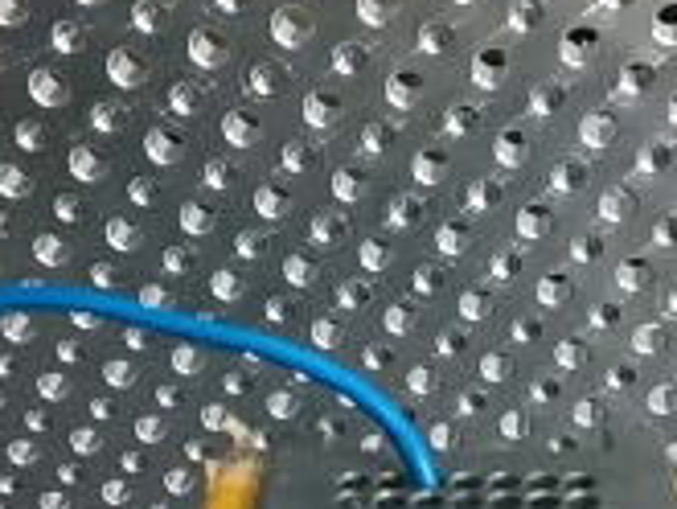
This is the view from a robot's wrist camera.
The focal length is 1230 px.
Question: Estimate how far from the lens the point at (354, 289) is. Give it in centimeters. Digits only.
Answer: 31.5

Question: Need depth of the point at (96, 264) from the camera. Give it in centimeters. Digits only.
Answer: 32.0

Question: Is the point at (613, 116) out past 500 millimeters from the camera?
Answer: no

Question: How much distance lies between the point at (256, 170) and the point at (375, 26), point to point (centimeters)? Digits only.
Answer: 4.7

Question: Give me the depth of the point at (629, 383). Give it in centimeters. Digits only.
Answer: 31.4

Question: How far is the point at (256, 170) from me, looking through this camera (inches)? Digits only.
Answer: 11.7

